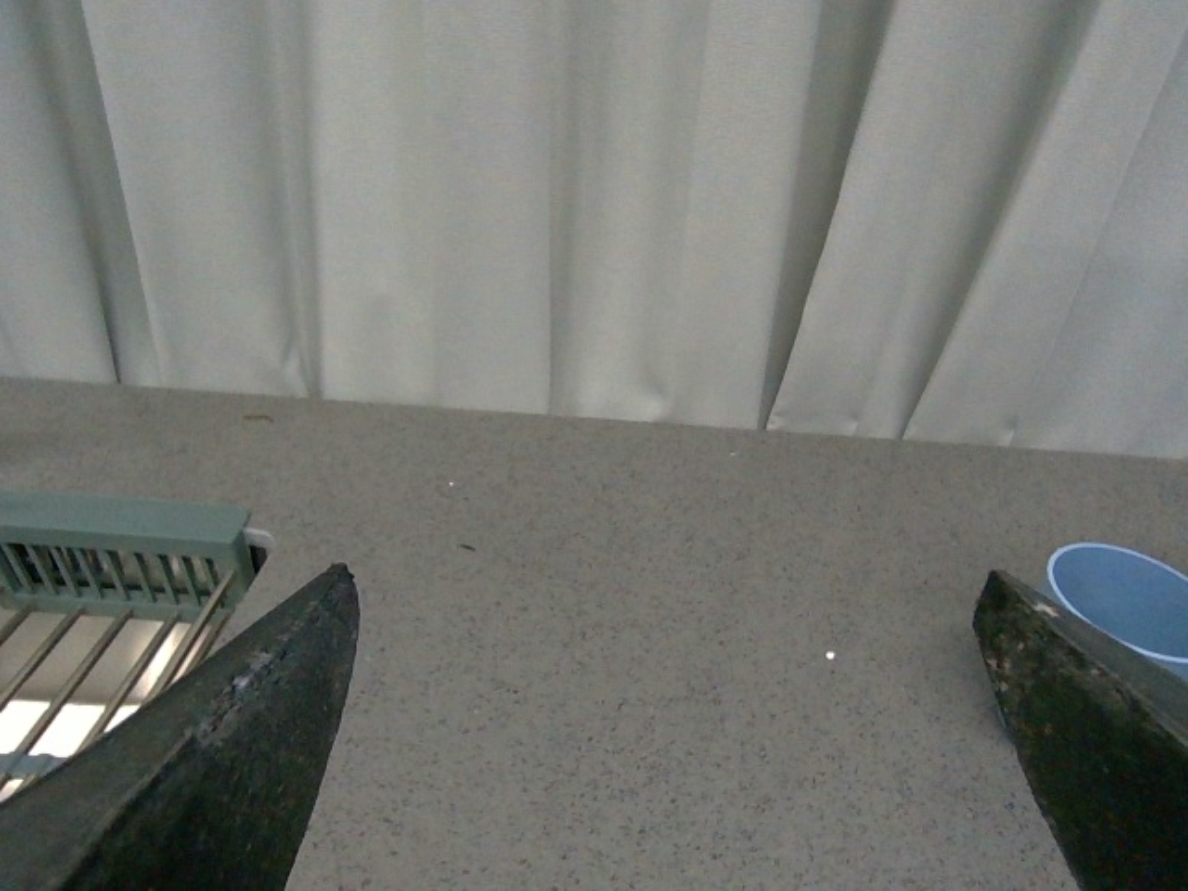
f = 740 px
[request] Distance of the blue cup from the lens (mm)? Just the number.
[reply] 399
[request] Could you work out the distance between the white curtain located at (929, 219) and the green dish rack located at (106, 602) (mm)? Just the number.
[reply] 658
